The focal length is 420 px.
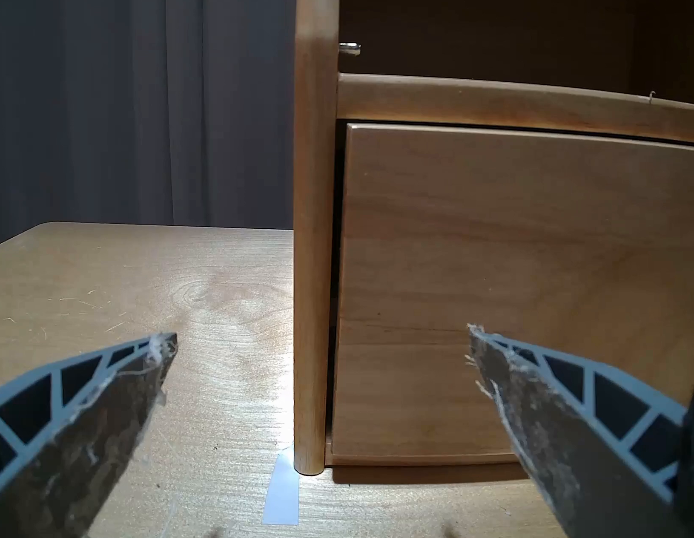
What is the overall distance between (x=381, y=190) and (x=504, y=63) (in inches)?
16.62

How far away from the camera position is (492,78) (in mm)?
460

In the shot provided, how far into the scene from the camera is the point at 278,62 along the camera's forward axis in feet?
2.809

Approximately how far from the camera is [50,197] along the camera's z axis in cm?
91.8

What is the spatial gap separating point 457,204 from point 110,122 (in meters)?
0.982

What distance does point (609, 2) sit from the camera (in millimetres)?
427

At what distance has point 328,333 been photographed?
160 mm

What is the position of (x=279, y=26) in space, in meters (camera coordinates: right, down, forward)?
(-0.146, -0.525, 0.832)

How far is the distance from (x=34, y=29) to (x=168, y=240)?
30.67 inches

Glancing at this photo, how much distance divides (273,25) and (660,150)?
89.3 centimetres

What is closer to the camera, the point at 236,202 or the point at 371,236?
the point at 371,236

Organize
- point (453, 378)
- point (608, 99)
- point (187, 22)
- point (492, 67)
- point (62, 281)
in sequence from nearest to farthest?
point (608, 99), point (453, 378), point (62, 281), point (492, 67), point (187, 22)

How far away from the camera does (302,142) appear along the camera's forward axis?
13.2 cm

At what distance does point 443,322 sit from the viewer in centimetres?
15.5

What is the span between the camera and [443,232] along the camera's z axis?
0.461ft

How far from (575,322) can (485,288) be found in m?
0.042

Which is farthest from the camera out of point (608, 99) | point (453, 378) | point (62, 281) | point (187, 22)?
point (187, 22)

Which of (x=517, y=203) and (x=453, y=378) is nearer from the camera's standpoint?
(x=517, y=203)

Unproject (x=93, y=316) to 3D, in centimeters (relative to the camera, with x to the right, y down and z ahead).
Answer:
(-19.6, 4.0, 30.6)

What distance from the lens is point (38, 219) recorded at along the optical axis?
93.7 cm

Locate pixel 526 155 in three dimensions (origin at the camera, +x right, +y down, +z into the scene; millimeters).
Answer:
(59, -36, 131)

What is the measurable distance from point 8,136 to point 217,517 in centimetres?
110.9
